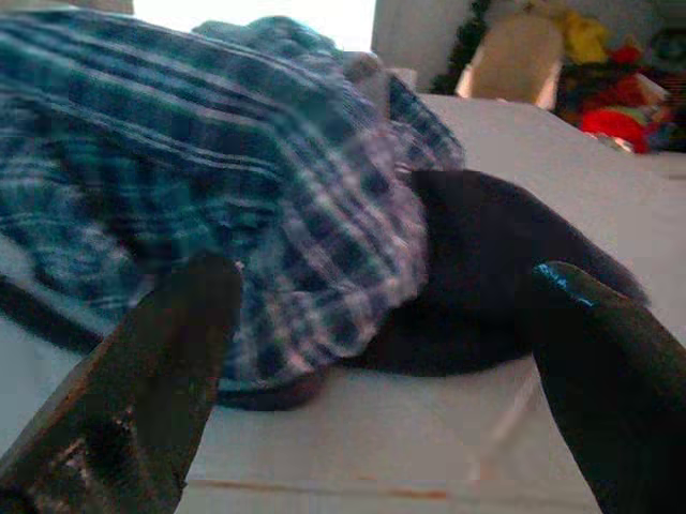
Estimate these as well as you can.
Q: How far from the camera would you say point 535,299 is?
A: The depth is 3.7 in.
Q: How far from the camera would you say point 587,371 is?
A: The depth is 3.0 in.
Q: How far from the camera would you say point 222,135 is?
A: The depth is 5.5 in.
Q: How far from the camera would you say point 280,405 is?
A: The depth is 6.0 in.
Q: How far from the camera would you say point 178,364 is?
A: The depth is 2.7 in.
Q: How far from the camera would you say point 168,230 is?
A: The depth is 6.3 in.
